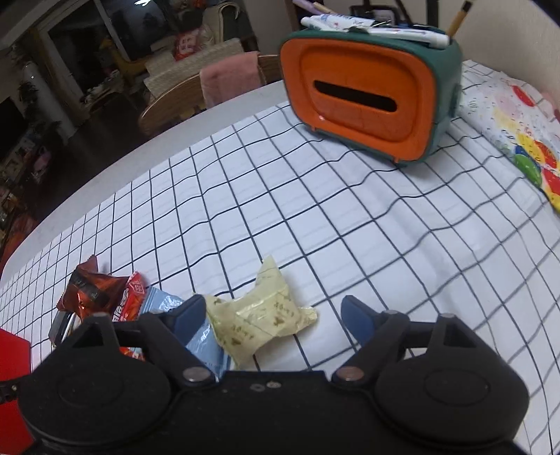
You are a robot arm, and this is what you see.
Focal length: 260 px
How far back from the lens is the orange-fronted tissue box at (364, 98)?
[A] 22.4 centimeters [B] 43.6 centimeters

[A]

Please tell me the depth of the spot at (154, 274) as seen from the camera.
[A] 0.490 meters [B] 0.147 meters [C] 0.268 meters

[C]

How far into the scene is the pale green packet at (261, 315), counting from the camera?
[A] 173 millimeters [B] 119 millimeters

[A]

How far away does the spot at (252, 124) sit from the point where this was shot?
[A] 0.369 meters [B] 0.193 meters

[A]

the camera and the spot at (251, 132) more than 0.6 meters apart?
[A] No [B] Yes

[A]

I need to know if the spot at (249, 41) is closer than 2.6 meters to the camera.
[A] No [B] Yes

[B]

